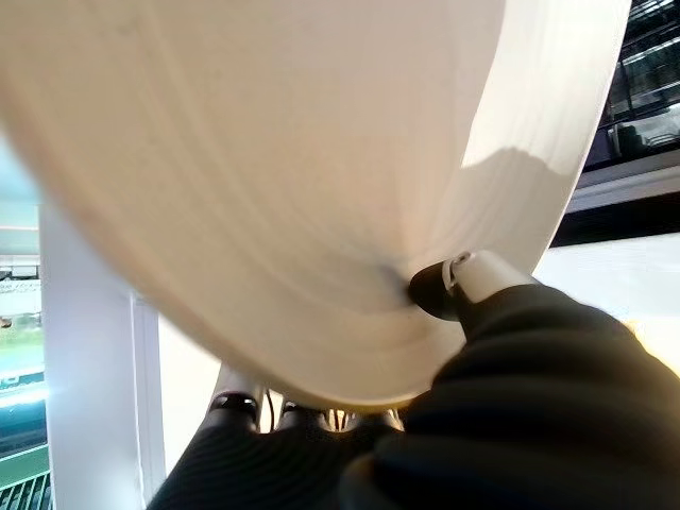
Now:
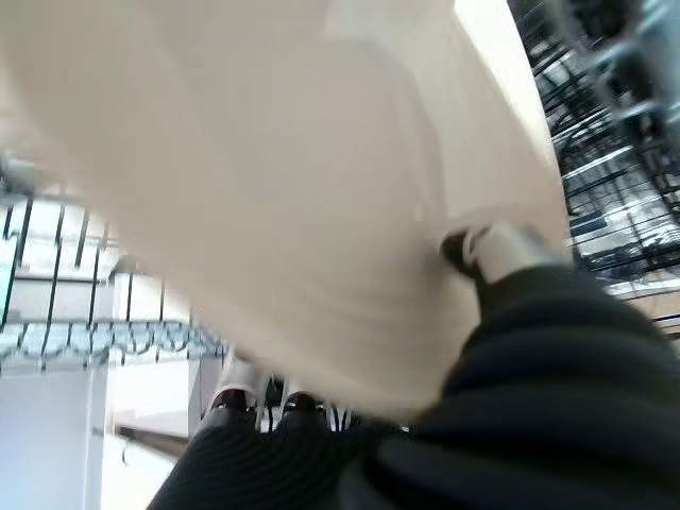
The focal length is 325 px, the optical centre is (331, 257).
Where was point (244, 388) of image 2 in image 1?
on the gripper
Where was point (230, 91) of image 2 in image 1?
out of view
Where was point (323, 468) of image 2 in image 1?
on the gripper
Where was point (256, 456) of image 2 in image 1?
on the gripper
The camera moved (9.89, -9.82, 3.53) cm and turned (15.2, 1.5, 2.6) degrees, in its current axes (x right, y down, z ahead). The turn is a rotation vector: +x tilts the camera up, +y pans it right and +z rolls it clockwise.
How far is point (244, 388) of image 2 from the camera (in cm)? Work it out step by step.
In image 1: it moves with the camera, so can't triangulate
Depth ≈ 8.2 cm
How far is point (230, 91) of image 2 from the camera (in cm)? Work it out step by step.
In image 1: out of view, so can't triangulate
Depth ≈ 8.2 cm
